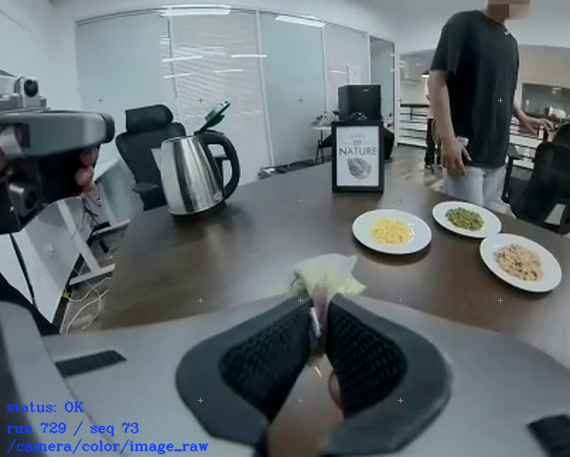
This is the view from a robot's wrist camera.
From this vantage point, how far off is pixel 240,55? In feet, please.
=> Roughly 7.3 ft from the viewpoint.
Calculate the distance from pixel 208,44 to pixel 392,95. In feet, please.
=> Estimated: 12.4 ft.
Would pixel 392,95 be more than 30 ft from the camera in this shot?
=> no
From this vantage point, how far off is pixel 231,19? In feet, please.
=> The depth is 6.3 ft.
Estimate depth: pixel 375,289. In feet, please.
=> Roughly 1.0 ft.
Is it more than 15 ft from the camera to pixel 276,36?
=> no
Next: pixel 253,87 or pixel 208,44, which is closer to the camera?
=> Pixel 208,44 is closer.
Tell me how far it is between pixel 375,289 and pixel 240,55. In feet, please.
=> My estimate is 10.1 ft.
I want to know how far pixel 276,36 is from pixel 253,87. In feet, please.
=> approx 2.7 ft
